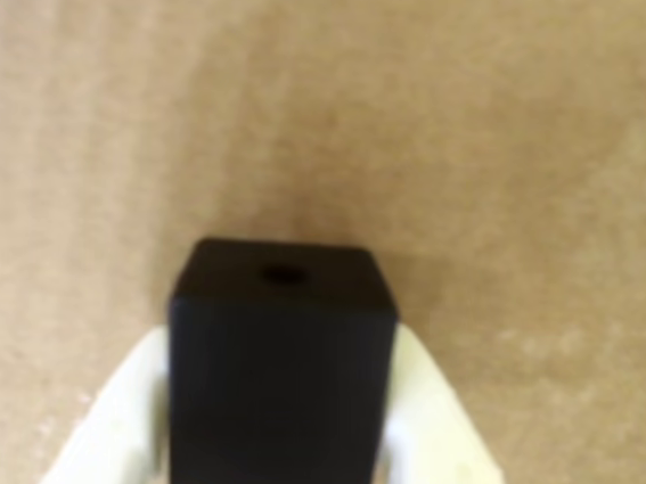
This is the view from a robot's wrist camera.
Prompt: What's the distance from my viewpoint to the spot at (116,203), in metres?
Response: Estimated at 0.090 metres.

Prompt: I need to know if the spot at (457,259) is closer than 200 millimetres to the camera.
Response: Yes.

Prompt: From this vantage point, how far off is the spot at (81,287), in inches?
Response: Maybe 3.7 inches.

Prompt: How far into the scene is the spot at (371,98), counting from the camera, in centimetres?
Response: 8.7 centimetres from the camera.

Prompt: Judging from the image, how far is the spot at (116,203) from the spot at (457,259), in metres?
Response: It comes to 0.033 metres.

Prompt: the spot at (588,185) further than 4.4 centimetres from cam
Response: Yes.

